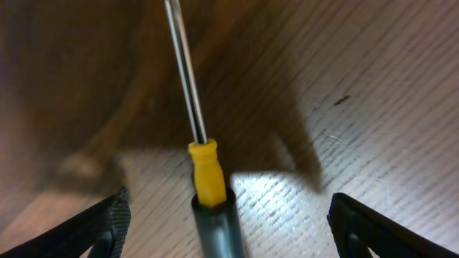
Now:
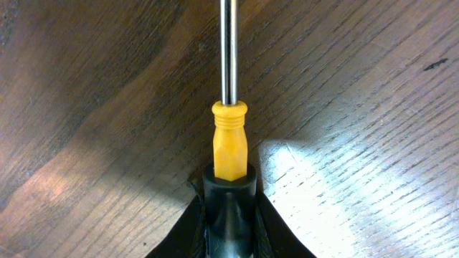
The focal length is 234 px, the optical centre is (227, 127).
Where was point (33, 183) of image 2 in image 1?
[17, 224]
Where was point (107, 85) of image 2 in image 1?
[77, 136]
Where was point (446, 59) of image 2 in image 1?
[349, 96]
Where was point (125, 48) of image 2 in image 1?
[90, 106]
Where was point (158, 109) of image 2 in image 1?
[122, 152]
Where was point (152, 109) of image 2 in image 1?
[117, 153]
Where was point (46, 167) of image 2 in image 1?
[28, 209]
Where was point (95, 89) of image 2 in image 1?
[68, 140]
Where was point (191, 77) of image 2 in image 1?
[147, 125]
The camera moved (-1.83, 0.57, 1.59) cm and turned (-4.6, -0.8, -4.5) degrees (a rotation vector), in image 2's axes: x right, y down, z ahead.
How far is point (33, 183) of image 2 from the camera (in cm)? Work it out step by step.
In image 1: (17, 224)
Lens distortion: small
With the camera's turn undone = (17, 224) rotated by (4.6, 0.8, 4.5) degrees = (22, 186)
Parallax in x = 22 − 33 = -11 px
Pixels from centre = 22 − 227 = -205 px
Depth = (focal length × move right − pixels from centre × move ahead) ÷ parallax = (234 × (-1.83) − (-205) × 1.59) ÷ (-11) = (-428.22 − (-325.95)) ÷ (-11) = -102.27 ÷ (-11) = 9.3 cm
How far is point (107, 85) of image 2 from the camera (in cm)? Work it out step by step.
In image 1: (77, 136)
Lens distortion: small
With the camera's turn undone = (77, 136) rotated by (4.6, 0.8, 4.5) degrees = (82, 106)
Parallax in x = 82 − 107 = -25 px
Pixels from centre = 82 − 227 = -145 px
Depth = (focal length × move right − pixels from centre × move ahead) ÷ parallax = (234 × (-1.83) − (-145) × 1.59) ÷ (-25) = (-428.22 − (-230.55)) ÷ (-25) = -197.67 ÷ (-25) = 7.9 cm
